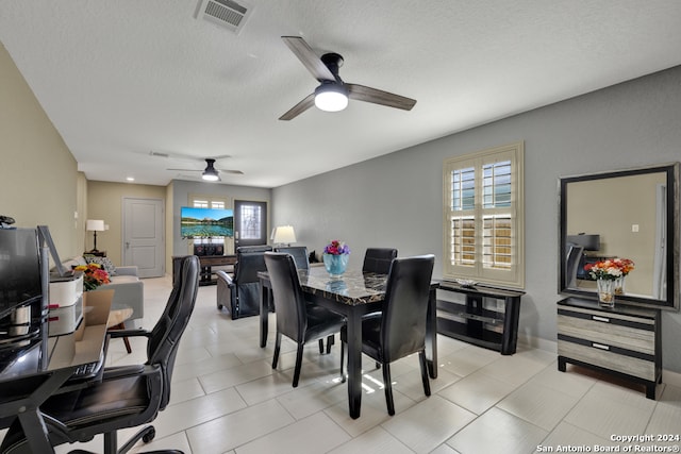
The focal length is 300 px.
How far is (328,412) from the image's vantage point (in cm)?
205

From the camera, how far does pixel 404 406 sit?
6.91 ft

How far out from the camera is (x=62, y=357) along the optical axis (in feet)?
4.12

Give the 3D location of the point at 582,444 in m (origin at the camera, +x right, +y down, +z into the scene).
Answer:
(1.40, 1.26, 1.73)

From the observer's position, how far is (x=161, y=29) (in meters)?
1.88

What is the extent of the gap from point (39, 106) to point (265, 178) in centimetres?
436

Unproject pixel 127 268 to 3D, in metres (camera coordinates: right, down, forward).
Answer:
(-3.80, 0.74, 5.32)

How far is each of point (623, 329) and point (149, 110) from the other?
4.73 meters

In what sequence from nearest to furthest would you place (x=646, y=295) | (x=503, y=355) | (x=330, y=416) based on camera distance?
(x=330, y=416) < (x=646, y=295) < (x=503, y=355)

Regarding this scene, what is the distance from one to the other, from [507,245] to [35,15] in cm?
427

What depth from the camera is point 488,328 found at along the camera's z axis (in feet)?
11.5

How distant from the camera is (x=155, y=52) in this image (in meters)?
2.13

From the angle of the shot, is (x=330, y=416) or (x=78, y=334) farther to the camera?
(x=330, y=416)

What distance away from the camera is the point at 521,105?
10.0ft

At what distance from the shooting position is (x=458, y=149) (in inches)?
153

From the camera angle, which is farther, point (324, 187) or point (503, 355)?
point (324, 187)

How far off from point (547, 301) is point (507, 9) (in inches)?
106

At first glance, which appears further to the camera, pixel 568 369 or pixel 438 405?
pixel 568 369

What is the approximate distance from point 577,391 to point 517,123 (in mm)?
2615

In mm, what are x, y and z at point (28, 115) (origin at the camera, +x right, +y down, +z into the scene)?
(-2750, -984, 2631)

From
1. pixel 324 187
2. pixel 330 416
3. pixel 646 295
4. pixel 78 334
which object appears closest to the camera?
pixel 78 334

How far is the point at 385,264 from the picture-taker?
3.35 metres

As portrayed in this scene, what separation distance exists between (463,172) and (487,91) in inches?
48.6
